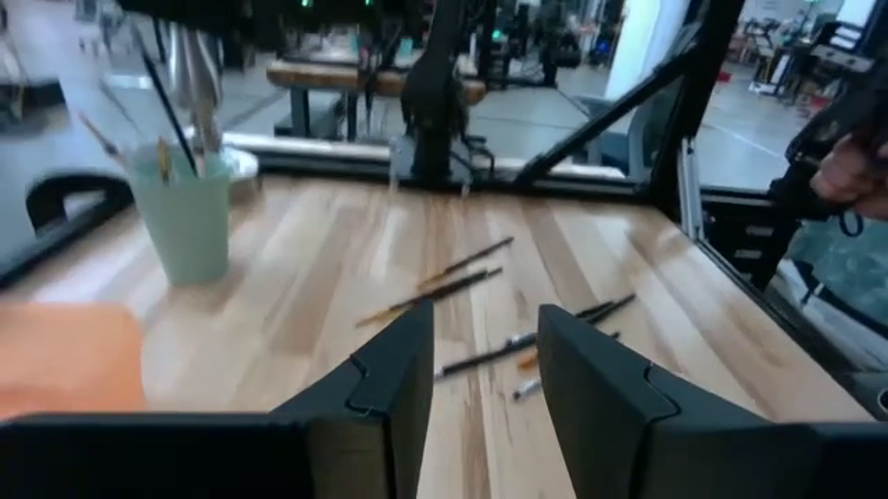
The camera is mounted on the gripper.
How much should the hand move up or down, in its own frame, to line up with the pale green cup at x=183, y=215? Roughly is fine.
The gripper's vertical error to the pale green cup at x=183, y=215, expressed in its own frame, is 0.04 m down.
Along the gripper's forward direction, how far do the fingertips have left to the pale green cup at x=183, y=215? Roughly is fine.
Only counting the approach direction, the pale green cup at x=183, y=215 is forward of the fingertip plane by 0.28 m.
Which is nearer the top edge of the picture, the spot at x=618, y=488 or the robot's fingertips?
The robot's fingertips are closer to the top edge than the spot at x=618, y=488.
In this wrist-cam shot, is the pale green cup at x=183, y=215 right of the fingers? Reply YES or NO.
NO.
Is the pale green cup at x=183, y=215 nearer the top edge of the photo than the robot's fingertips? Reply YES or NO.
YES.
